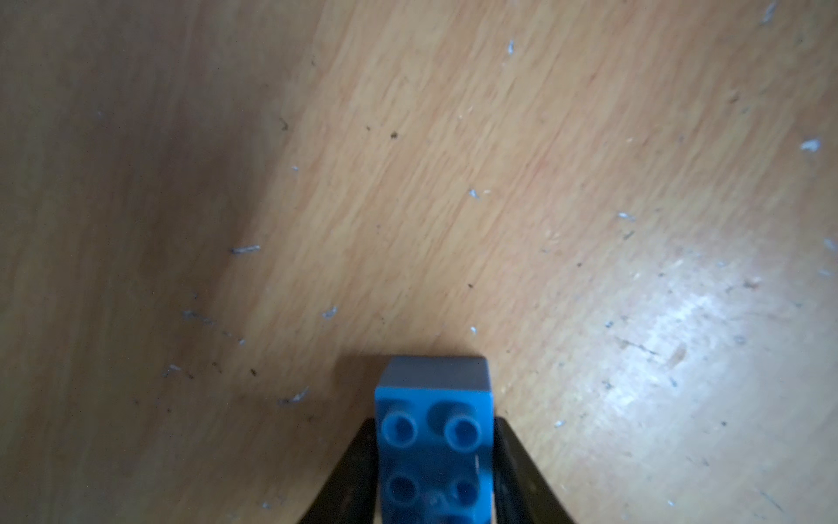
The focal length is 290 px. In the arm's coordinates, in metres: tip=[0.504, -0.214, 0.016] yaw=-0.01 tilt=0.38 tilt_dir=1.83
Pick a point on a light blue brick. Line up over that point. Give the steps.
Light blue brick: at (434, 381)
Where the gripper would land: (428, 430)
Error right in the picture ≈ 0.004 m
Error up in the picture ≈ 0.022 m
Picture right, in the arm's axes = (cos(yaw), sin(yaw)) = (cos(-0.01), sin(-0.01)) = (1.000, -0.010)
Picture up, in the arm's axes = (-sin(yaw), cos(yaw)) = (0.010, 1.000)
Move = error right · picture right + error up · picture up = 0.004 · (1.000, -0.010) + 0.022 · (0.010, 1.000) = (0.004, 0.022) m
Target = tip + move = (0.504, -0.214) + (0.004, 0.022) = (0.508, -0.192) m
Distance to move = √(0.004² + 0.022²) = 0.022 m
Lined up to begin with (within 0.02 m)? 0.022 ≥ 0.02, so no
